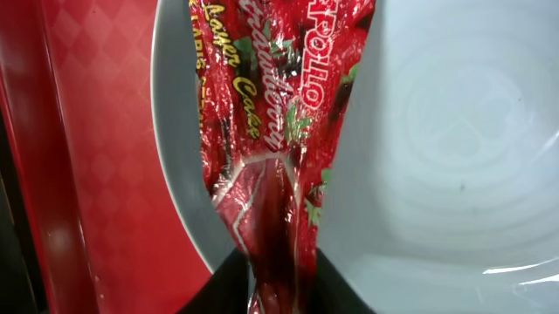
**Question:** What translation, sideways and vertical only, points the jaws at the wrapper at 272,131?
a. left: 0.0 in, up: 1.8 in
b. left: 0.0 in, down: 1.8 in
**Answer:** a

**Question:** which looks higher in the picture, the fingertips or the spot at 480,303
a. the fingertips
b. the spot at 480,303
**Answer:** a

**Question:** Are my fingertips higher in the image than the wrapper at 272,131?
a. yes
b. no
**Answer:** b

